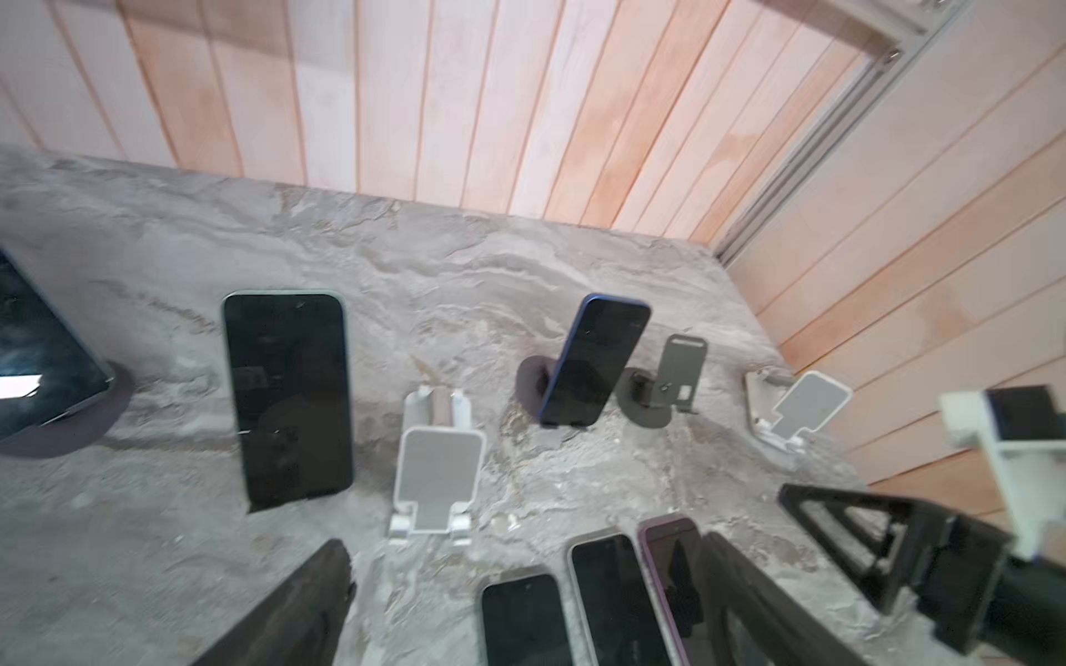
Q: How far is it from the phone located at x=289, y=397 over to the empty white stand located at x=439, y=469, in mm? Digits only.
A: 118
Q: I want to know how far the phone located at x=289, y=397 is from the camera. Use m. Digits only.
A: 0.258
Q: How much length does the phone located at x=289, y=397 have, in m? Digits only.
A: 0.145
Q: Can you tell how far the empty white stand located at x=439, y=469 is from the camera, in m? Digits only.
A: 0.298
